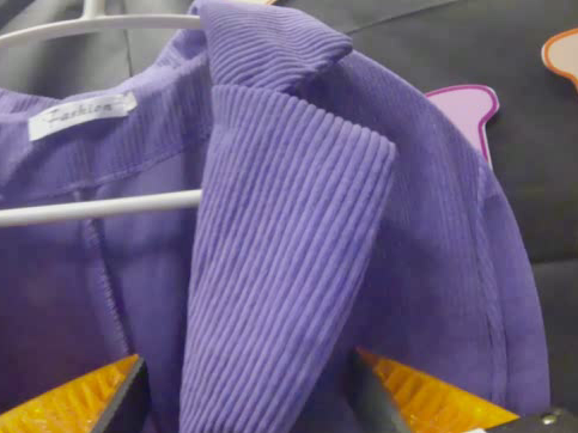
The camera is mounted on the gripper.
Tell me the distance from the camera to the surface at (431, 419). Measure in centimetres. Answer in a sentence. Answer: The camera is 9.1 cm from the surface at (431, 419).
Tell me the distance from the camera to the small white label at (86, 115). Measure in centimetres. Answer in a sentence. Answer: The camera is 15.3 cm from the small white label at (86, 115).
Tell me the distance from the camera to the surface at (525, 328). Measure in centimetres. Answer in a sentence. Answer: The camera is 17.5 cm from the surface at (525, 328).
